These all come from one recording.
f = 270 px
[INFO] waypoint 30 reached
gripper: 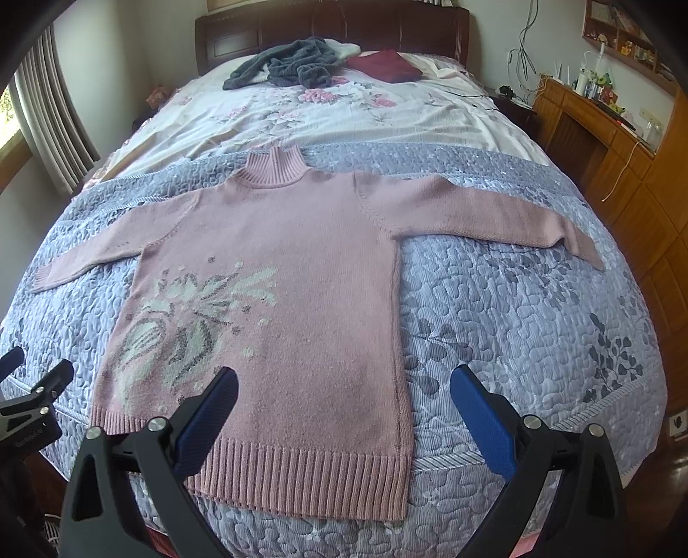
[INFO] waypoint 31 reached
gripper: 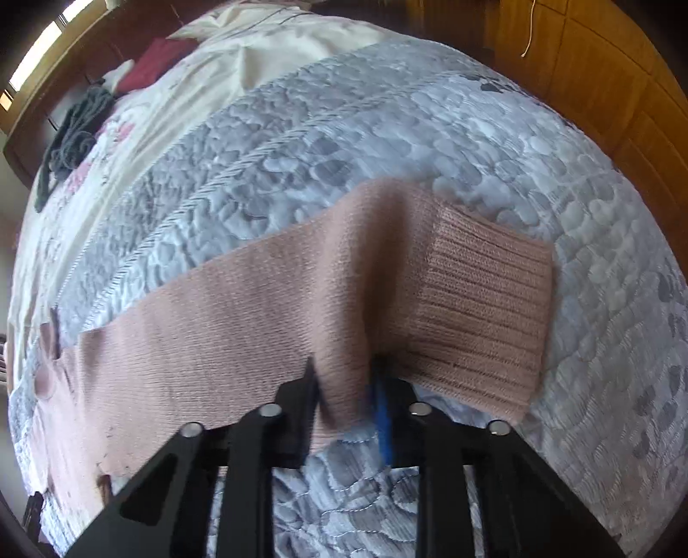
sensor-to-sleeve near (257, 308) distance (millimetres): 132
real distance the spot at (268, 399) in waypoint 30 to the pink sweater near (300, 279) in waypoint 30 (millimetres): 165
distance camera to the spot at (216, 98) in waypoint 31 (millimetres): 264
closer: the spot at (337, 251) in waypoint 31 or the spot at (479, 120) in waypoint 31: spot at (337, 251) in waypoint 31
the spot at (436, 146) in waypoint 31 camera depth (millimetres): 142
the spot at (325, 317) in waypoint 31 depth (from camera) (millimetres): 106
